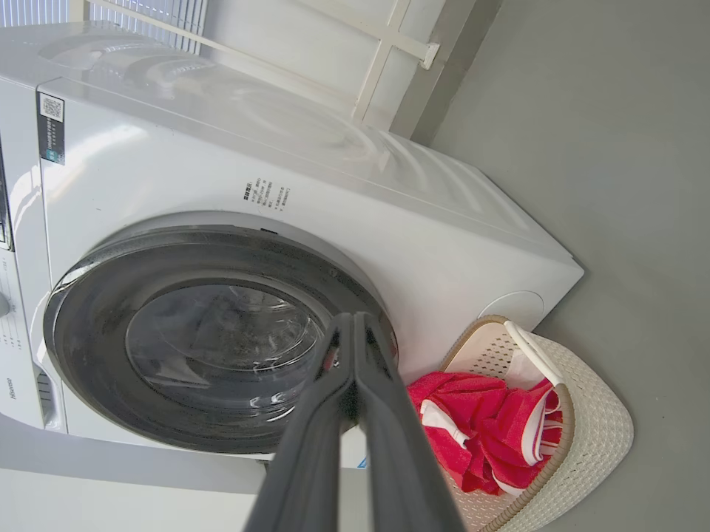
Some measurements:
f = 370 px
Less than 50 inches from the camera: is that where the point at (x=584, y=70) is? yes
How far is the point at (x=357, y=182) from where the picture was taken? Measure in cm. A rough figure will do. ~44 centimeters
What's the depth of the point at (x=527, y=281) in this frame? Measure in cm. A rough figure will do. ~51 centimeters
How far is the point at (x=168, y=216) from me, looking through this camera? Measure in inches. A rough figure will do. ~15 inches
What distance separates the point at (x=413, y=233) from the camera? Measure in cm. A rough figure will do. ~44 centimeters
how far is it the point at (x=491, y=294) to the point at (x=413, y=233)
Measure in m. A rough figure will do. ~0.16 meters
